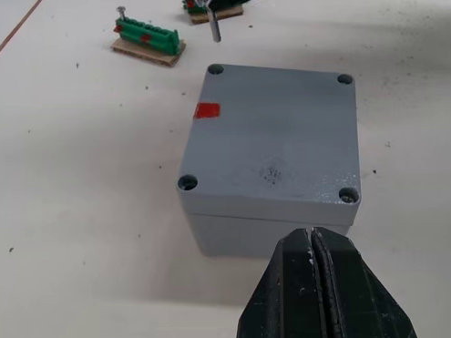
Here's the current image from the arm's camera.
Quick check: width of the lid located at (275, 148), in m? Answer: 0.070 m
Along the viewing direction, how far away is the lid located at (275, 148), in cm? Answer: 14.7 cm
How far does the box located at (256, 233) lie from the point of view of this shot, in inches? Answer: 6.2 in
